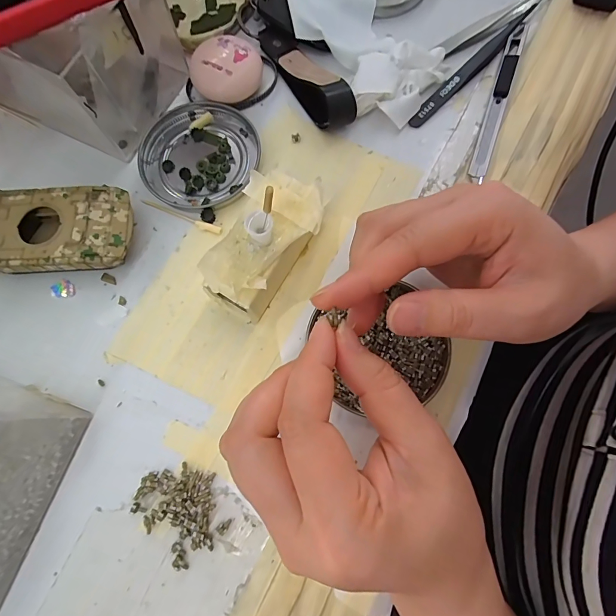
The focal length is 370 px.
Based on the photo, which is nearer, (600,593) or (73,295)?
(600,593)

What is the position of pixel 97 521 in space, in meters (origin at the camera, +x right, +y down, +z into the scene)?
(-0.114, 0.116, 0.203)

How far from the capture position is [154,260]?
0.786 feet

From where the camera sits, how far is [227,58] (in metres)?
0.248

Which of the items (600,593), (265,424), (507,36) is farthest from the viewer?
(507,36)

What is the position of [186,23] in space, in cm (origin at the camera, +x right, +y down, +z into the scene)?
(-9.3, -21.8, 28.7)

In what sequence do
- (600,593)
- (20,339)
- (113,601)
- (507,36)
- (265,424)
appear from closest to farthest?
(265,424)
(600,593)
(113,601)
(20,339)
(507,36)

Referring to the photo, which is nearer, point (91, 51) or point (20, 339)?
point (91, 51)

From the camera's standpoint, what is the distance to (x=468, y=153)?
25.2cm

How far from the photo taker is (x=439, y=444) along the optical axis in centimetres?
14.2

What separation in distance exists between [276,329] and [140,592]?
153 millimetres

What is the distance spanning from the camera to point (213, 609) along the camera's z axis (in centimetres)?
19.1

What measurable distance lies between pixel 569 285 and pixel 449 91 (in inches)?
6.91

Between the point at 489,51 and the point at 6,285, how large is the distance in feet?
1.173

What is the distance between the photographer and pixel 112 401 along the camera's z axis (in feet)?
0.715

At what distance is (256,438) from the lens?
0.428 ft

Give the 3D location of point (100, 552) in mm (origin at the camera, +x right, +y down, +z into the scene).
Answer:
(-110, 130, 199)

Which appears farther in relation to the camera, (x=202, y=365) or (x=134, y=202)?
(x=134, y=202)

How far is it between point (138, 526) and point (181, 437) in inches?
1.90

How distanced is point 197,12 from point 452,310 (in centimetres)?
30.6

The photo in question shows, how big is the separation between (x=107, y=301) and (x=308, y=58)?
21.6 cm

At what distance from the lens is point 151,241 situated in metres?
0.243

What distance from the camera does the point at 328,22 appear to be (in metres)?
0.262
